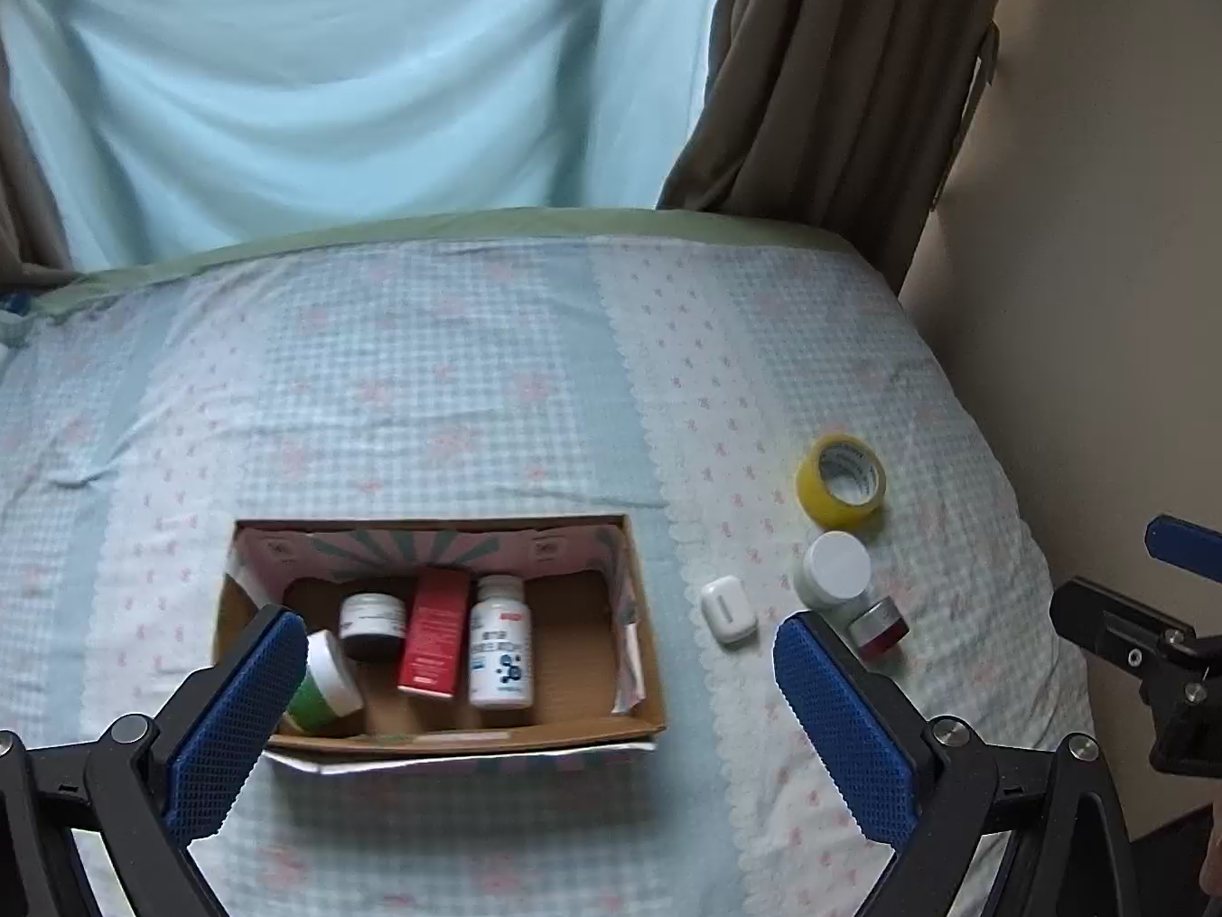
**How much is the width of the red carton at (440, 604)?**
44 millimeters

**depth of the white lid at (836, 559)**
455 millimeters

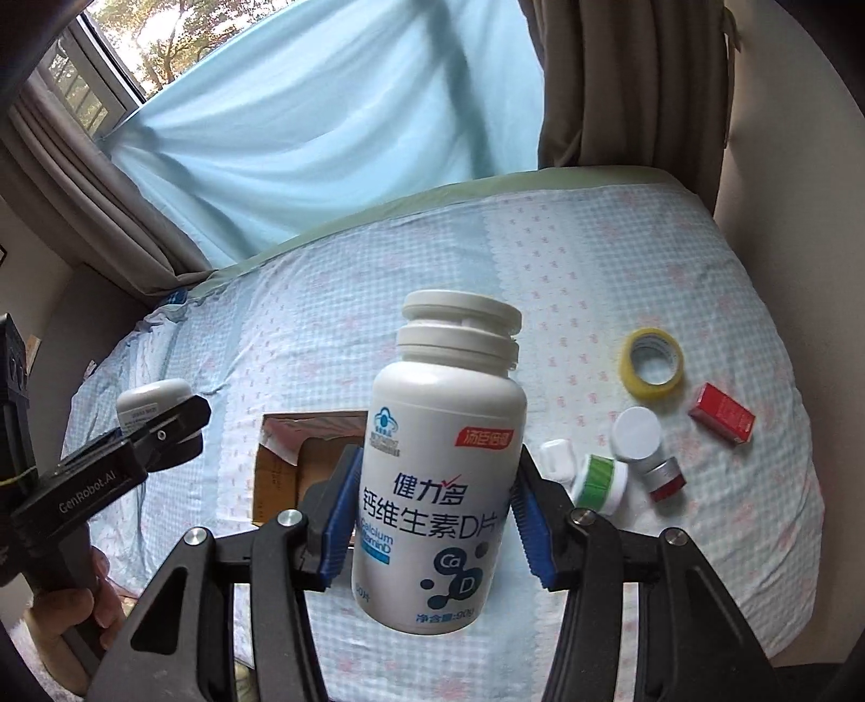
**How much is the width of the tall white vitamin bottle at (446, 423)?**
44 millimeters

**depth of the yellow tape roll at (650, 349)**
415 millimeters

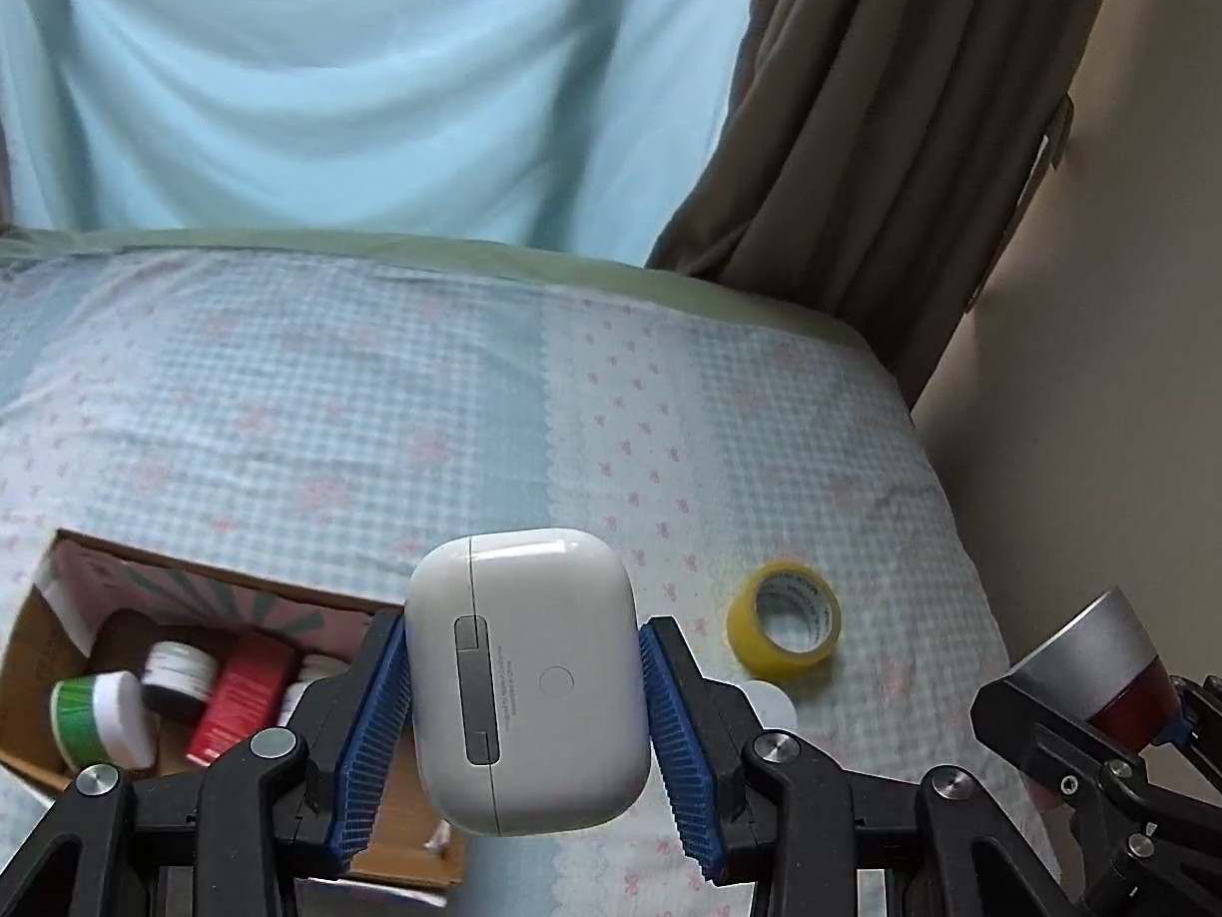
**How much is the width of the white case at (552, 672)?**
41 millimeters

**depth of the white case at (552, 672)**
100 millimeters

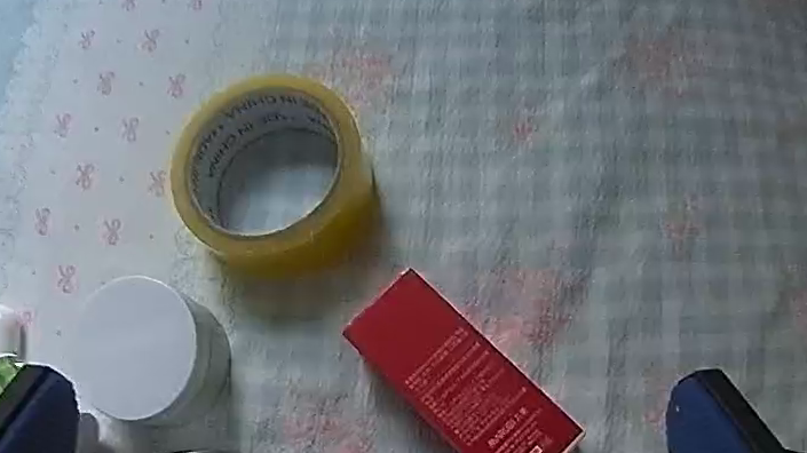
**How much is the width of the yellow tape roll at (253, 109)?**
91 millimeters

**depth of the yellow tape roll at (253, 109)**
355 millimeters

